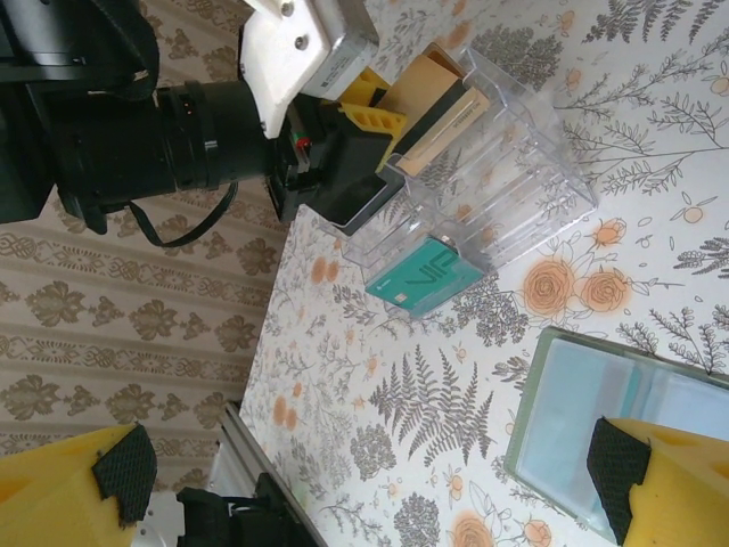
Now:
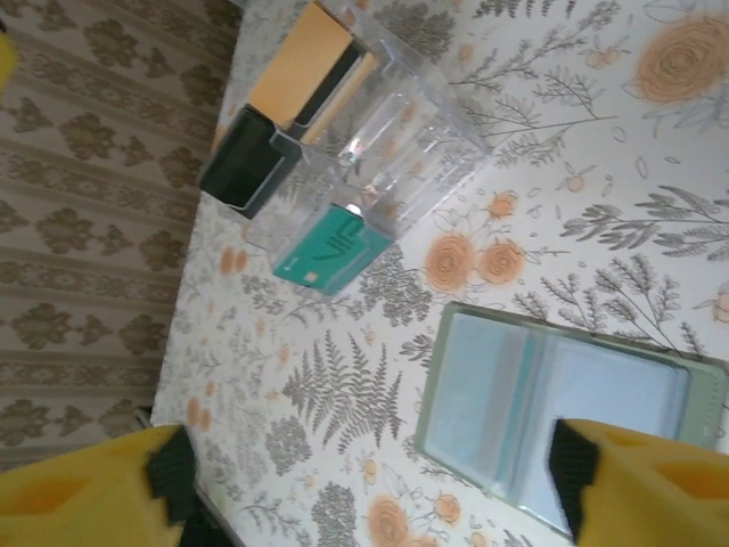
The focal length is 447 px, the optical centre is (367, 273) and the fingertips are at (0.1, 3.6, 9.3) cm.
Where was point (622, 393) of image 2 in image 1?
out of view
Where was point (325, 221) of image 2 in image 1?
[420, 251]
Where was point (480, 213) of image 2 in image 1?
[583, 240]
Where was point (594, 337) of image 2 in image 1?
[709, 376]
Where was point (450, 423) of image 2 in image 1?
[544, 448]
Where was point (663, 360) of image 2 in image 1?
out of view
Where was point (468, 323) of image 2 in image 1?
[567, 349]
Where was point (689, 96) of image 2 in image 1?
out of view
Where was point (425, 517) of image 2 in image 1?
[513, 540]
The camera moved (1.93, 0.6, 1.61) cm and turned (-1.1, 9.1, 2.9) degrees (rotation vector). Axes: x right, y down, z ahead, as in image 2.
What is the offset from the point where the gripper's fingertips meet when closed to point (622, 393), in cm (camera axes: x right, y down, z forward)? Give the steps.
Same point in image 1: out of view, so can't triangulate
Estimated depth: about 21.8 cm
Right of the camera: about 12.6 cm
Down from the camera: about 6.0 cm
Offset = (right, down, depth) - fingertips = (12.6, 6.0, 21.8) - (0.1, 3.6, 9.3) = (12.5, 2.4, 12.5) cm
Would the fingertips close on that exact spot? no
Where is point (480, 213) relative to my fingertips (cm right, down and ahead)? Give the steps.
Same point in image 1: (583, 240)
Lens distortion: small, but there's too little parallax to triangulate reliably
Estimated depth: about 30.5 cm
Right of the camera = (x - centre x) * depth / focal length = (480 - 367) * 30.5 / 447 = 7.7 cm
Down from the camera = (y - centre y) * depth / focal length = (213 - 273) * 30.5 / 447 = -4.1 cm
Offset = (right, down, depth) - fingertips = (7.7, -4.1, 30.5) - (0.1, 3.6, 9.3) = (7.6, -7.7, 21.2) cm
Would the fingertips close on that exact spot? no
